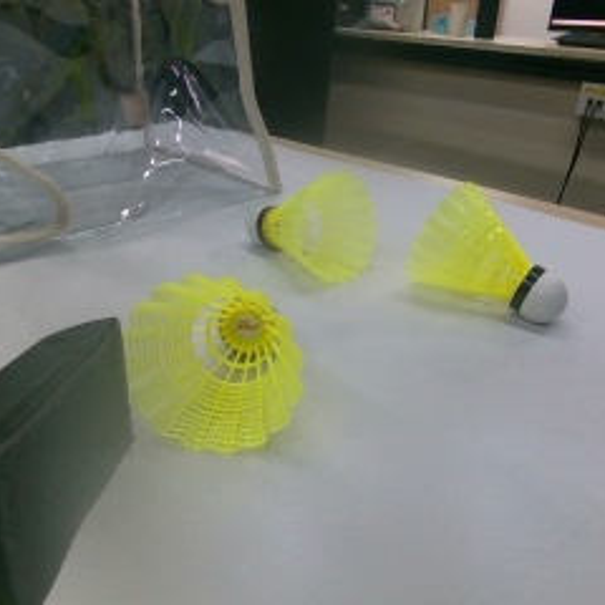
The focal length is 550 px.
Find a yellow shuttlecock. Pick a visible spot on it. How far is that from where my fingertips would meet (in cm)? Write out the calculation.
Where the fingertips would meet: at (375, 333), depth: about 11.2 cm
Yellow shuttlecock: at (213, 351), depth: about 22.6 cm
Ahead = object depth - fingertip depth = 22.6 - 11.2 = 11.4 cm
Right of the fingertips: about -5.8 cm
Down from the fingertips: about 1.4 cm
Distance = sqrt(ahead^2 + right^2 + down^2) = sqrt(11.4^2 + (-5.8)^2 + 1.4^2) = 12.9 cm
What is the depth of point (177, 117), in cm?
39.4
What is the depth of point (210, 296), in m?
0.196
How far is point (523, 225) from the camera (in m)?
0.419
